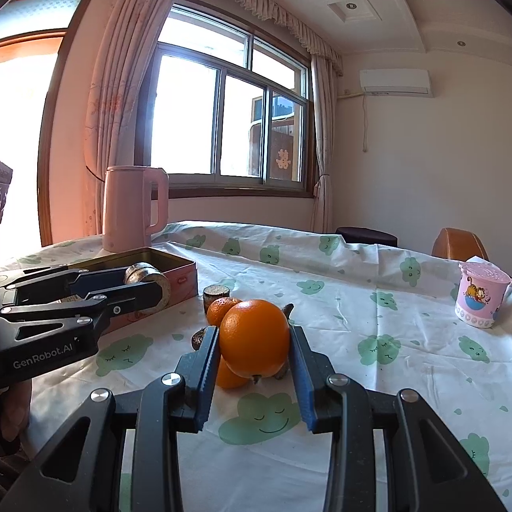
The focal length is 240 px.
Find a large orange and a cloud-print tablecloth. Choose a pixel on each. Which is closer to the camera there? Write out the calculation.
Large orange: pixel (254, 338), depth ≈ 10.6 cm
Cloud-print tablecloth: pixel (427, 354), depth ≈ 21.2 cm
Comparison: 10.6 < 21.2
Closer: large orange
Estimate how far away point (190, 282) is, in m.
0.332
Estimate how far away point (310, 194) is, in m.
2.372
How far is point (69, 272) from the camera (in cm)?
14.8
